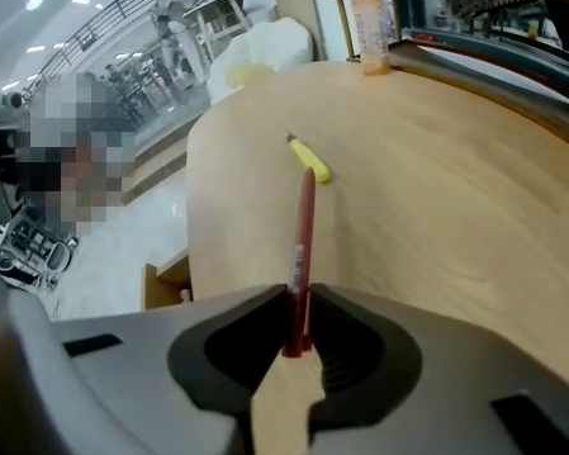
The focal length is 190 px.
nearest pick (the spot at pixel (260, 20), the spot at pixel (197, 186))	The spot at pixel (197, 186).
nearest pick (the spot at pixel (127, 195), the spot at pixel (408, 118))	The spot at pixel (408, 118).
nearest pick (the spot at pixel (152, 237), the spot at pixel (464, 260))	The spot at pixel (464, 260).
